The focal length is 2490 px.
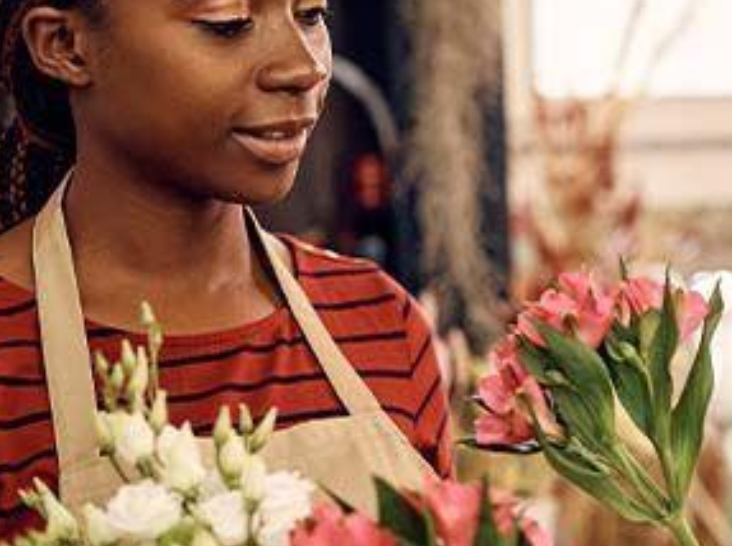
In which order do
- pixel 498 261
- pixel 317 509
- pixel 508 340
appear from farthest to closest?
pixel 498 261
pixel 508 340
pixel 317 509

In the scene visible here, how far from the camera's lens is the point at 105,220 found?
154cm

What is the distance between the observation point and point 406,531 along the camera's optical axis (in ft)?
3.69

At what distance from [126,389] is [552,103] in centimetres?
265

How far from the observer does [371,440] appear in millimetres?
1532

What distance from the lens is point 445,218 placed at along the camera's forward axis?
10.1 feet

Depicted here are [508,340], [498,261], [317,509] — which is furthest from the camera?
[498,261]

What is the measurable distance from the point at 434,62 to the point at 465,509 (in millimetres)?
2039

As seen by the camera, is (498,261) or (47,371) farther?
(498,261)

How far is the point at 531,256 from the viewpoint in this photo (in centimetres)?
383

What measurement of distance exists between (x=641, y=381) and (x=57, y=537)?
0.33 metres

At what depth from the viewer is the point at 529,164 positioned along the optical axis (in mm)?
3944

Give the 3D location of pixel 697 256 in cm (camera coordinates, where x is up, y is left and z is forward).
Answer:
(3, -54, 407)

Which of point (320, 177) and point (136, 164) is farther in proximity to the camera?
point (320, 177)

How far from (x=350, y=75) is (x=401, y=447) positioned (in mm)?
1778

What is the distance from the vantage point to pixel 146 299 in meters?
1.54

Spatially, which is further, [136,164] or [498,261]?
[498,261]

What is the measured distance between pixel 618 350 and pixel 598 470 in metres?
0.07

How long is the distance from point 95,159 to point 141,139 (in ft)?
0.23

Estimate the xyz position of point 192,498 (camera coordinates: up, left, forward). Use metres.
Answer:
(-0.11, 0.08, 1.21)

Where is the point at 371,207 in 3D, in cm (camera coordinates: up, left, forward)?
(8, -1, 323)

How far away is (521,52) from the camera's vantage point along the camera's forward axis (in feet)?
13.2

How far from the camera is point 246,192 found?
1453mm
